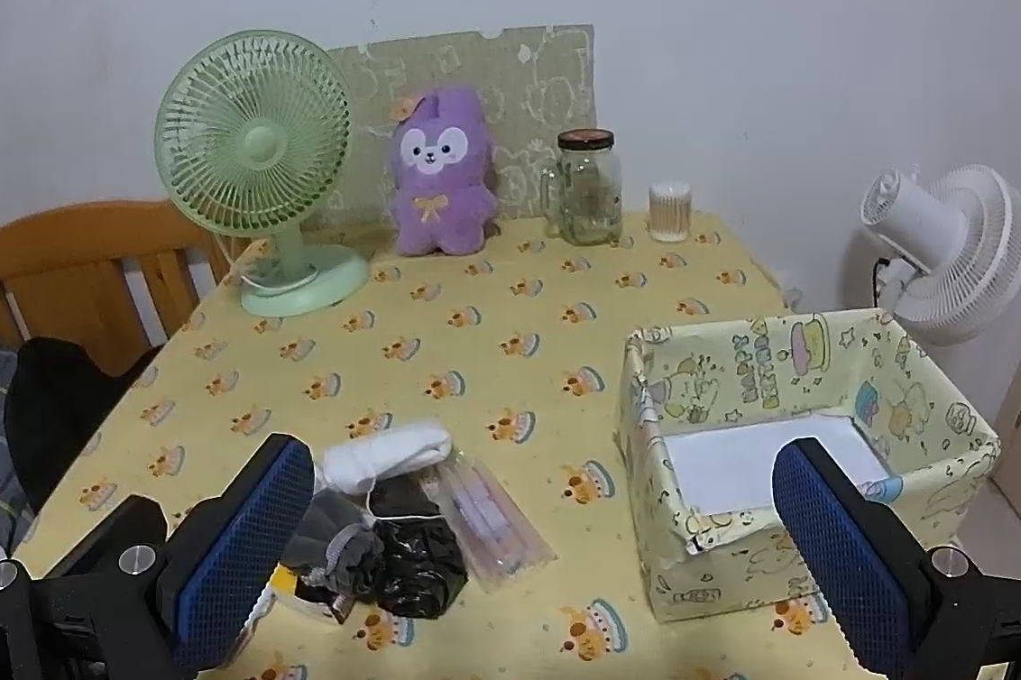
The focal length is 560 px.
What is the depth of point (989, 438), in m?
0.225
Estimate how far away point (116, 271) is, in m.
0.810
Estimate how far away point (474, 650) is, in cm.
25.5
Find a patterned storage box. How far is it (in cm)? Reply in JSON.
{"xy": [854, 363], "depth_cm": 36.0}
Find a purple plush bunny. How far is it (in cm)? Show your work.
Position in the image: (444, 205)
Edges: (393, 170), (485, 170)
Size in pixels = 485 - 393 = 92 px
Real size: about 12.3 cm
Depth = focal length * real size / size in pixels = 560 * 12.3 / 92 = 74.9 cm
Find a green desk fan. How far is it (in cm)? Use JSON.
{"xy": [253, 123], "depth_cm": 47.2}
